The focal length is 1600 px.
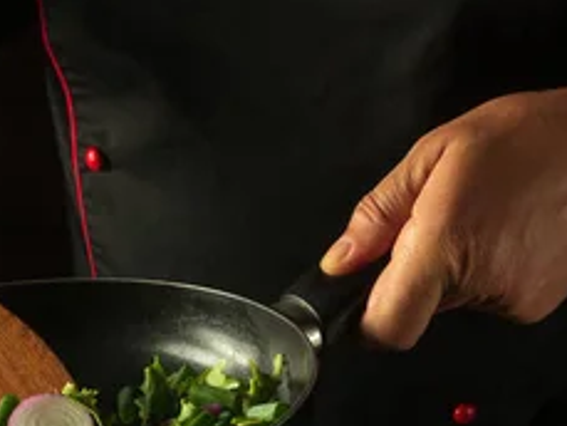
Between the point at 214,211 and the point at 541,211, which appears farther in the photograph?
the point at 214,211

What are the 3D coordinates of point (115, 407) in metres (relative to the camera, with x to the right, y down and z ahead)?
(-0.09, 0.11, 0.88)

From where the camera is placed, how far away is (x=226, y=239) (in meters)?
0.97

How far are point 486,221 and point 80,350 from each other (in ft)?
0.89

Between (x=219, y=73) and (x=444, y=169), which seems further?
(x=219, y=73)

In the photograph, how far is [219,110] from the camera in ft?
3.14

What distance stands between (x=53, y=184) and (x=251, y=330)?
64cm

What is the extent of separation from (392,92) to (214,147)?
0.39ft

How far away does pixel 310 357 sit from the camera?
717 mm

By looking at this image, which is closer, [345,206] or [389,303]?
[389,303]

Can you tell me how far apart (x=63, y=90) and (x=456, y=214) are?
0.39 meters

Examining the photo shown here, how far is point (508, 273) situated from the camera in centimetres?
75

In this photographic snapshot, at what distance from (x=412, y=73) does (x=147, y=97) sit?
6.8 inches

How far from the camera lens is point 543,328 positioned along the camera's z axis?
95 cm

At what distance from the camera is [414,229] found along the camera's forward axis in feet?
2.35

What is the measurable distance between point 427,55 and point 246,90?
11 centimetres

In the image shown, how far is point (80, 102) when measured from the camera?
1010mm

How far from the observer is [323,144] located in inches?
37.0

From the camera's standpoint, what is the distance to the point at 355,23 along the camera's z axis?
36.0 inches

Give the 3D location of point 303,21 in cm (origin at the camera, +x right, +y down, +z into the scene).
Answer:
(1, -11, 92)

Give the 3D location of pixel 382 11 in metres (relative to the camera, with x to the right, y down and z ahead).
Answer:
(0.06, -0.11, 0.91)
